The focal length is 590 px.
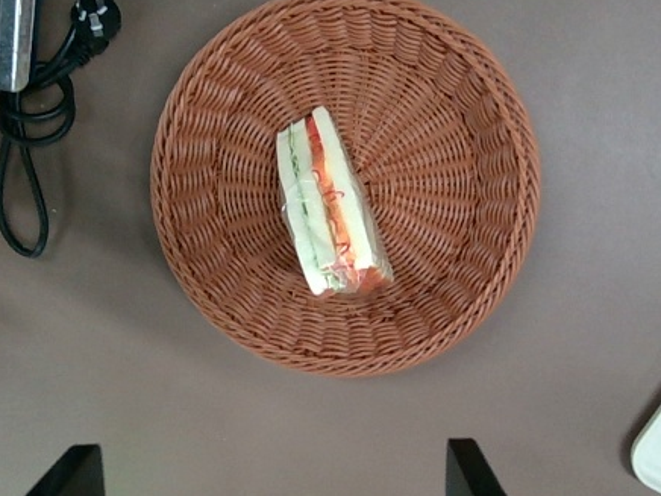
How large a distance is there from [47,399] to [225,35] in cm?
38.5

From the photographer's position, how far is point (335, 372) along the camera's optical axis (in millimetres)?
472

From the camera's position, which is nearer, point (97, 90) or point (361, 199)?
point (361, 199)

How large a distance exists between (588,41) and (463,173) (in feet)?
0.46

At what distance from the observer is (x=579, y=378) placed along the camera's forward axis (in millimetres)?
512

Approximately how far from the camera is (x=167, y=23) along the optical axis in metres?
0.48

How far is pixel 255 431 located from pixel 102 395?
15.0 centimetres

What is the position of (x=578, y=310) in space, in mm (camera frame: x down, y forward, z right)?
(54, 500, 215)

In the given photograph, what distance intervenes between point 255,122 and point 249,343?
0.585ft

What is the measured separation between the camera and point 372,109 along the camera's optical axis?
0.46 meters

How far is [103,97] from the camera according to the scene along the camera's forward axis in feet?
1.64

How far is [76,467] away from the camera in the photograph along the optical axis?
0.13 meters

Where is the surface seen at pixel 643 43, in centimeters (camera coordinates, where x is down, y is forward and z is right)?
(-15.9, 44.9, 24.4)

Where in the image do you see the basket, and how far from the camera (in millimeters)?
(463, 134), 463 millimeters

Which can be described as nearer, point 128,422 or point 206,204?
point 206,204

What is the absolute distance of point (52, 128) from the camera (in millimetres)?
509

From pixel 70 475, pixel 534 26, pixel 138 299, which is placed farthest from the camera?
pixel 138 299

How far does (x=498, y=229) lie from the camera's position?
450 millimetres
